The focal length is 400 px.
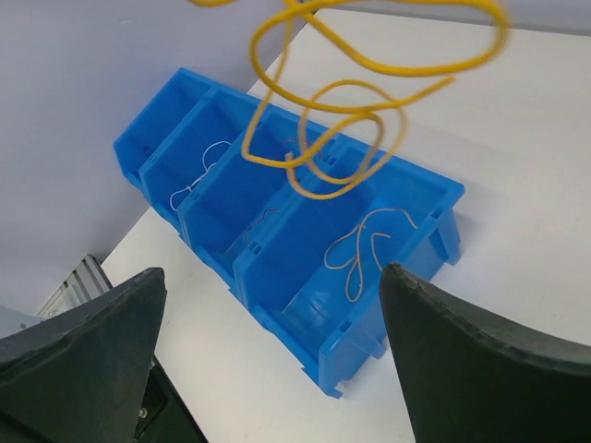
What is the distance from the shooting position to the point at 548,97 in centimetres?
50.6

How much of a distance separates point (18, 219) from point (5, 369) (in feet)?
2.588

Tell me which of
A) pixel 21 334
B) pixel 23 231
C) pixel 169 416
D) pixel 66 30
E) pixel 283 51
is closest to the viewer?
pixel 21 334

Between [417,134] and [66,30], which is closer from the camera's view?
[417,134]

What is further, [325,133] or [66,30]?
[66,30]

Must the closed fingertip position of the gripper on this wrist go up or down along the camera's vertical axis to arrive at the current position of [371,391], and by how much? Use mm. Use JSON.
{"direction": "down", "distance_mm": 165}

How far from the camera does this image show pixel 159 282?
13.8cm

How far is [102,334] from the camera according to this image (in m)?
0.092

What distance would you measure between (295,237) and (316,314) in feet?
0.340

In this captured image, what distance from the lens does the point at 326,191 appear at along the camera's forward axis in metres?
0.475

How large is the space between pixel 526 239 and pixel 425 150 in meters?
0.177

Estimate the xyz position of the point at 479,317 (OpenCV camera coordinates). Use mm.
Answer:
(42, 22, 93)

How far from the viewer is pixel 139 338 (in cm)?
11.7

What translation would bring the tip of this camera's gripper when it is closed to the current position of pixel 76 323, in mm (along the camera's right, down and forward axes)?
(-41, 4, -62)

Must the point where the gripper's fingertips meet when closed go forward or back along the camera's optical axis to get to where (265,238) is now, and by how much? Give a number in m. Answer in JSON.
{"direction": "forward", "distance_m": 0.306}

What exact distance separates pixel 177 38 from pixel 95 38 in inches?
5.86

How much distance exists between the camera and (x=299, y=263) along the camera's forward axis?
0.504 metres

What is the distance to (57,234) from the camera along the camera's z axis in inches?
29.83

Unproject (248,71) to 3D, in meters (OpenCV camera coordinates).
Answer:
(-0.103, -0.329, 0.870)

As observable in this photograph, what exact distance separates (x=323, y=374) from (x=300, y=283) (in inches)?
6.25

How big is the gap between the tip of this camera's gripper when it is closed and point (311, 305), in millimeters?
374

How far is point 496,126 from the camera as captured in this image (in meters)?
0.519

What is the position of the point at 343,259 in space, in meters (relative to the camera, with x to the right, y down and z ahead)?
(0.061, 0.050, 0.523)

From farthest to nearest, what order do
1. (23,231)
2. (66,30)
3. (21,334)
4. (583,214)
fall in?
(23,231), (66,30), (583,214), (21,334)

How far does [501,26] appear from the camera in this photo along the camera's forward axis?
595 mm

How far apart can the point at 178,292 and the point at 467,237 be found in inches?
17.09

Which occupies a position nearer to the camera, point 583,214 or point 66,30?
point 583,214
